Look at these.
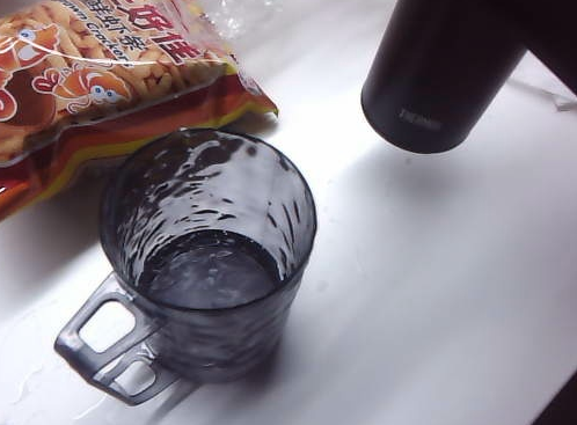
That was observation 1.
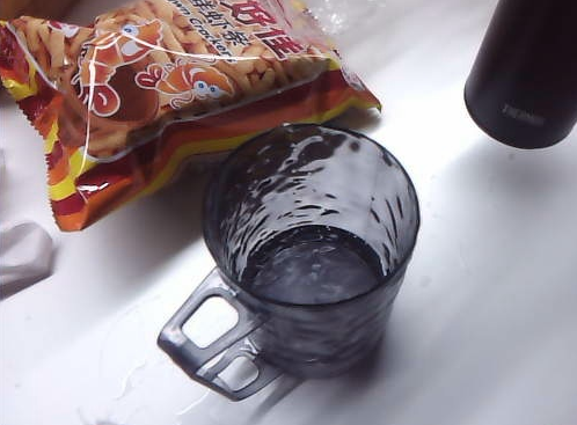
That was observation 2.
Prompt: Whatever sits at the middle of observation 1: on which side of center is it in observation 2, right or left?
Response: right

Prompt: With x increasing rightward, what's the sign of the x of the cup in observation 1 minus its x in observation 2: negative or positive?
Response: negative

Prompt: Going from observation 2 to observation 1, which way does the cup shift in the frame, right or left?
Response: left

